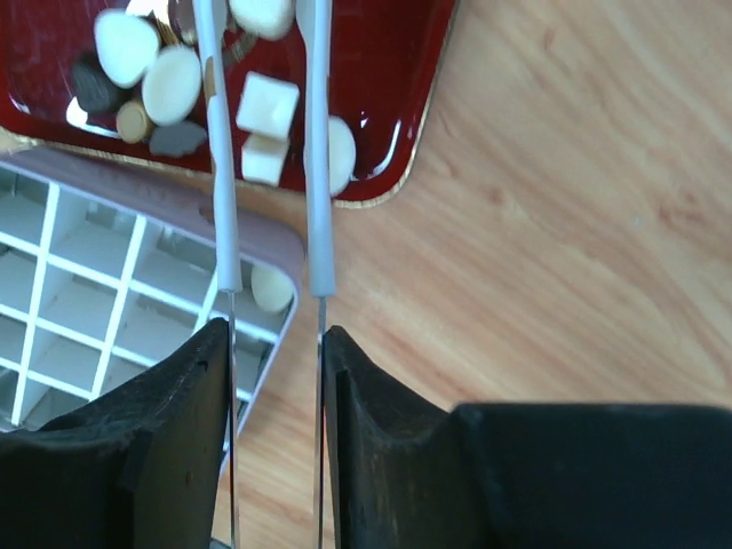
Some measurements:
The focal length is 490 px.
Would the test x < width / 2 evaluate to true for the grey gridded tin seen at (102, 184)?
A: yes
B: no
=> A
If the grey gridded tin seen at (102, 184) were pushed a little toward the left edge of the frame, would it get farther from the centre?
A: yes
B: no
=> A
